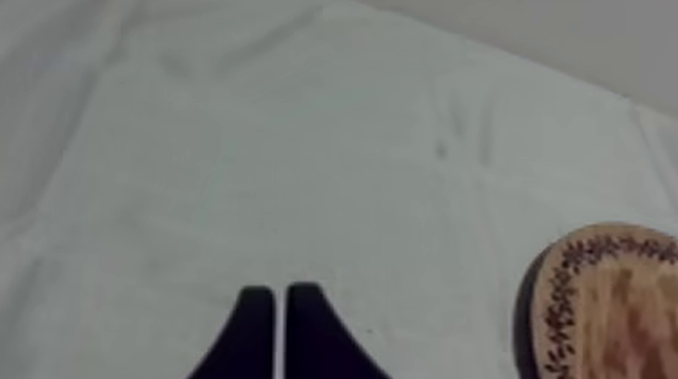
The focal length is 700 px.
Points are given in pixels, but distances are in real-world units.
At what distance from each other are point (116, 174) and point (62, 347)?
4.92 inches

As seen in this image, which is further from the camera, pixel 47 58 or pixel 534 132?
pixel 534 132

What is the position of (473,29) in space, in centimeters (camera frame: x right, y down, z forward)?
(13.3, -15.4, 66.2)

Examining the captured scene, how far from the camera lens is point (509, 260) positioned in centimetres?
43.1

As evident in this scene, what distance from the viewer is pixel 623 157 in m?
0.58

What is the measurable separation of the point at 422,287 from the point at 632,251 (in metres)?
0.18

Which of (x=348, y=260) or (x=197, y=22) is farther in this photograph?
(x=197, y=22)

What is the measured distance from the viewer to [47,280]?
32.0 centimetres

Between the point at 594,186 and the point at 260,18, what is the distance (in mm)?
305

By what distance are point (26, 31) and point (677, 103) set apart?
0.63 meters

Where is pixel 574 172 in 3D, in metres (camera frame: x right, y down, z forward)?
(0.190, -0.012, 0.540)

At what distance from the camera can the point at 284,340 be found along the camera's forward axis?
0.348ft

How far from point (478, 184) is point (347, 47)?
0.567 feet

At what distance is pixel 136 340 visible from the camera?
31.4 centimetres

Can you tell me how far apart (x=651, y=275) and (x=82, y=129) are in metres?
0.39

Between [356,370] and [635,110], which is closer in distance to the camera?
[356,370]

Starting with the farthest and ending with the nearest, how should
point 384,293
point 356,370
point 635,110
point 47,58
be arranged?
point 635,110 > point 47,58 > point 384,293 > point 356,370

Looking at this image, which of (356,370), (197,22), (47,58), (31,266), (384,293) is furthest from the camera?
(197,22)

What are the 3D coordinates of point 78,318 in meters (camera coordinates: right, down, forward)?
(-0.122, 0.063, 0.311)

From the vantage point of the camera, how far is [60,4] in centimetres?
49.3

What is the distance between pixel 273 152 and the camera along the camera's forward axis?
17.47 inches

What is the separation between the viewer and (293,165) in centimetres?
44.1

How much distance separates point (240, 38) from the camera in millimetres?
536
